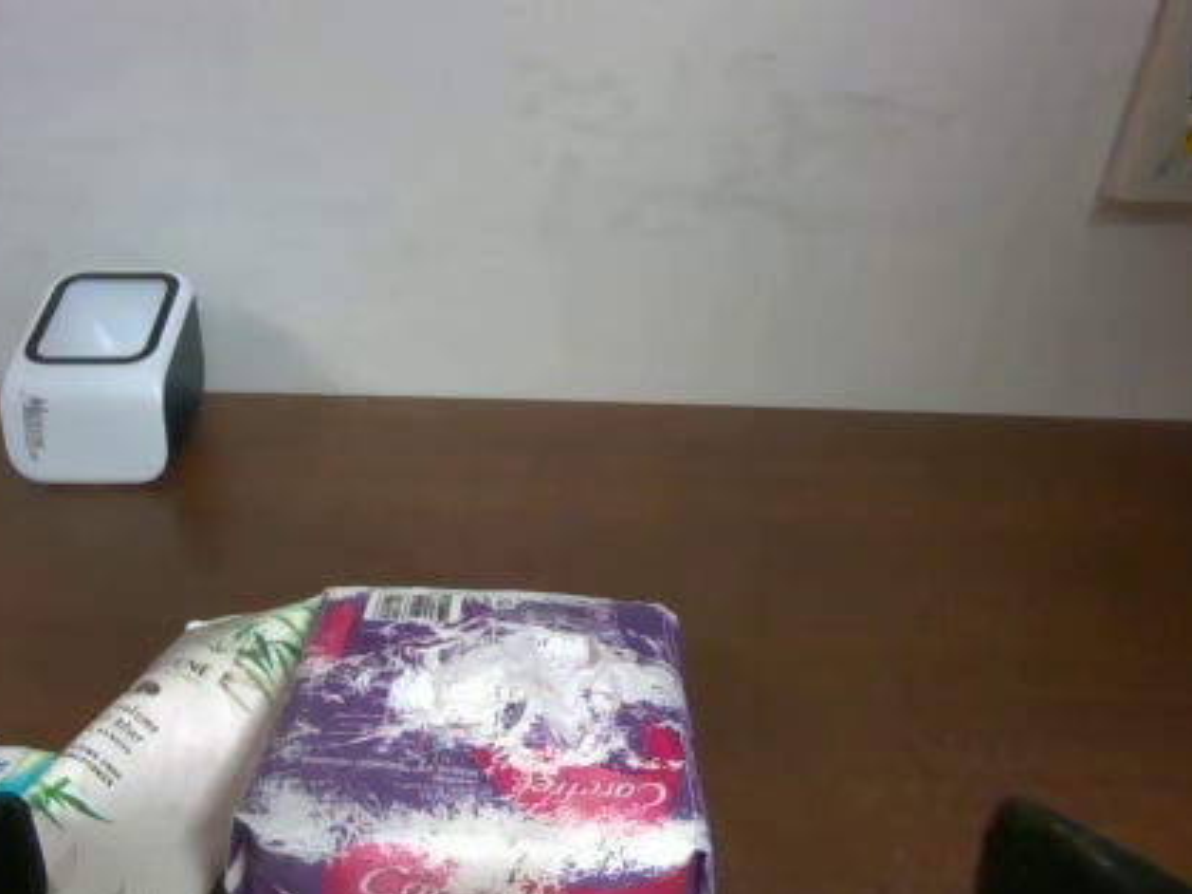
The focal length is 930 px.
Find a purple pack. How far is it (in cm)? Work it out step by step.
Pixel: (467, 827)
Edges: (257, 771), (700, 794)
Apparent size = √((700 - 257)² + (794 - 771)²) = 444 px
Physical size ≈ 12.1 cm
Depth = focal length × physical size / apparent size = 930 × 12.1 / 444 = 25.3 cm
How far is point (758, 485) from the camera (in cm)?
53.2
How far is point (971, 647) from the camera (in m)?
0.40
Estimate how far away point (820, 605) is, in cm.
42.8
